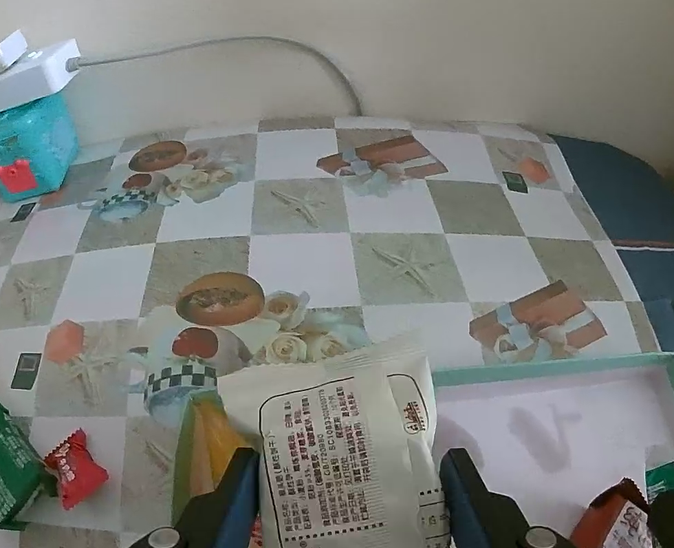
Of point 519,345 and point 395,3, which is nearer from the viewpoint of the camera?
point 519,345

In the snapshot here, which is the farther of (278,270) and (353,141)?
(353,141)

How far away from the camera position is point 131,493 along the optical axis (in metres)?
0.170

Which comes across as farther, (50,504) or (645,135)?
(645,135)

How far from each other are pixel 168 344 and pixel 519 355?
0.205 meters

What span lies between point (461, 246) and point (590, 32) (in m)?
0.293

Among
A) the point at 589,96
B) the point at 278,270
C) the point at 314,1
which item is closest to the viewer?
the point at 278,270

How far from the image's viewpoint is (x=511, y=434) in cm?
19.8

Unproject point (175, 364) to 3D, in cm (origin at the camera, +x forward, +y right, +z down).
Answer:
(21.7, -8.9, 4.7)

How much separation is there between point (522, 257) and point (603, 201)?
0.495 feet

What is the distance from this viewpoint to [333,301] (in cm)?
24.9

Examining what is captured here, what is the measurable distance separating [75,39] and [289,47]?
0.601 ft

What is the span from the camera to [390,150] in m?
0.350

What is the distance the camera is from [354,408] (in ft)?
0.382

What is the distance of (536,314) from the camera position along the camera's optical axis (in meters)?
0.251

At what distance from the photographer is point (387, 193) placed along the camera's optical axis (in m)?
0.316

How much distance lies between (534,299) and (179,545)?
25.6 centimetres

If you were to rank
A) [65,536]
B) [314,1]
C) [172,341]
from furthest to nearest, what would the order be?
1. [314,1]
2. [172,341]
3. [65,536]

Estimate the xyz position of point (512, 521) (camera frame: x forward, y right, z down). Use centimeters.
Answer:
(7.1, 3.7, 5.0)

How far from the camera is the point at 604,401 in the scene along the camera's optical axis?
8.34 inches

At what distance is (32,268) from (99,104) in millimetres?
173

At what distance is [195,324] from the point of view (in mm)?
234

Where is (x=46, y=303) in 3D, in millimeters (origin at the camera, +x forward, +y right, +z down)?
(239, -198, 11)
